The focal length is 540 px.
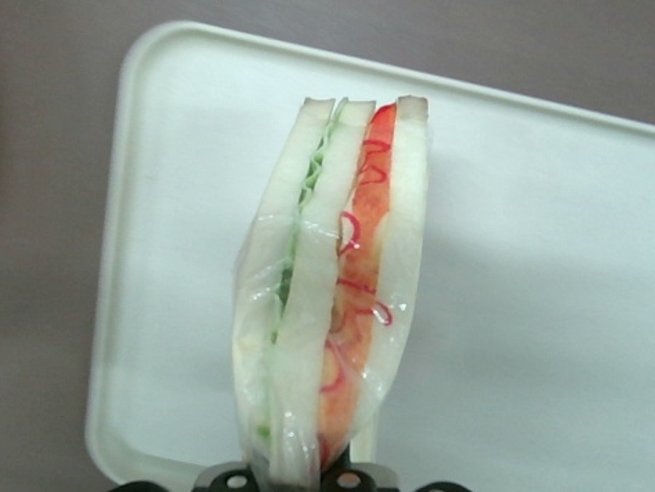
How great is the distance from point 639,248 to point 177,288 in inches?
9.92

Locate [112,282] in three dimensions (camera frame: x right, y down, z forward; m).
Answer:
(-0.119, 0.021, 0.301)

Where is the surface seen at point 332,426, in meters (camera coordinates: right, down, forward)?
(0.001, 0.043, 0.126)

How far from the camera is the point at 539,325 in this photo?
290mm

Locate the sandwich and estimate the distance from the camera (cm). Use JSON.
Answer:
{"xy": [328, 282], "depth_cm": 14.2}

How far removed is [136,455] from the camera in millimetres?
327

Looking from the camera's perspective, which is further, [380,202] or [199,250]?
[199,250]

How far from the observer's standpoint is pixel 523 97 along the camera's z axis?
10.46 inches

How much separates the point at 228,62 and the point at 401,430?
0.224 metres

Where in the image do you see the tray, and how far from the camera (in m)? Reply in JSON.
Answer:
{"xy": [565, 288], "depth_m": 0.285}

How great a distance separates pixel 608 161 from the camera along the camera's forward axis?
27.0 centimetres

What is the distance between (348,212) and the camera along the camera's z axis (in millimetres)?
157

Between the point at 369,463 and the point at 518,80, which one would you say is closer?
the point at 369,463

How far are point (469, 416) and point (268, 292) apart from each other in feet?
0.689

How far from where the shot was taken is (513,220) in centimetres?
28.0

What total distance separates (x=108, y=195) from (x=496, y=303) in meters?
0.220

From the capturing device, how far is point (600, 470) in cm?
30.5

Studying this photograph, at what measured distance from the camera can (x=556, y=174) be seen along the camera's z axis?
0.897 feet

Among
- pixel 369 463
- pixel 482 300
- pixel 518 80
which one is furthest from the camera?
pixel 482 300
